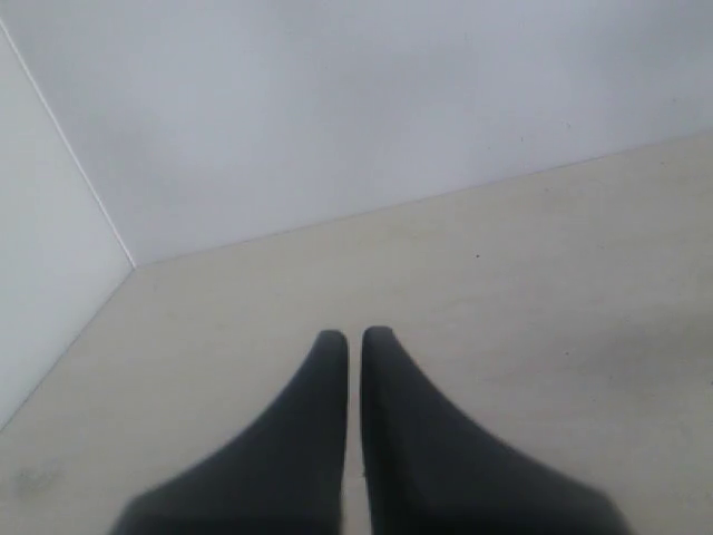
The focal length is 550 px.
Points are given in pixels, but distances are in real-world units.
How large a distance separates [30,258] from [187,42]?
0.907 feet

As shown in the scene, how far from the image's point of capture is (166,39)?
0.583 metres

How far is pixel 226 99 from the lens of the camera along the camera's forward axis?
0.616 meters

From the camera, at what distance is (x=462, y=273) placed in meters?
0.510

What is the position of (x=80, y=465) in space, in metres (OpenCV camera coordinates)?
(-0.208, 0.169, 0.421)

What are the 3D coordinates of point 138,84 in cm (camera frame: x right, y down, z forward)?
(-23.7, -17.5, 60.9)

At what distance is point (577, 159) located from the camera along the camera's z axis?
641mm

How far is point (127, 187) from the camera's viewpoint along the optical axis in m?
0.679

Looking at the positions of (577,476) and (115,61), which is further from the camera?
(115,61)

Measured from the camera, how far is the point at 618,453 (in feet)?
1.017

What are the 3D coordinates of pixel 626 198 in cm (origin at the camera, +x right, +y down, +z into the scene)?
(27.1, -4.4, 55.0)

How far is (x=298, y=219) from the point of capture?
69.3cm

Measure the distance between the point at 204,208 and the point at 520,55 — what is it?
41.1 cm

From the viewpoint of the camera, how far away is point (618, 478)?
0.974 ft

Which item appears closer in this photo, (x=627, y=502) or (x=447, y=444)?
(x=447, y=444)

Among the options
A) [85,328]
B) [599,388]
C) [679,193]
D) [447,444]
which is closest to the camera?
[447,444]

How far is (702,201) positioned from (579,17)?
0.218 meters

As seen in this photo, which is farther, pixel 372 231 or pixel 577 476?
pixel 372 231

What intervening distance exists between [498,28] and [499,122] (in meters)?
0.100

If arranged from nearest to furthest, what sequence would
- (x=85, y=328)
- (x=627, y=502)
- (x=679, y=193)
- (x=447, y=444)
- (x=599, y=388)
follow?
1. (x=447, y=444)
2. (x=627, y=502)
3. (x=599, y=388)
4. (x=679, y=193)
5. (x=85, y=328)

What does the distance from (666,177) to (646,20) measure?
16.1 centimetres

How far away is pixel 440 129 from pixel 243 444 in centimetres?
58.5

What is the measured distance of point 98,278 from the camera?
66.5 centimetres
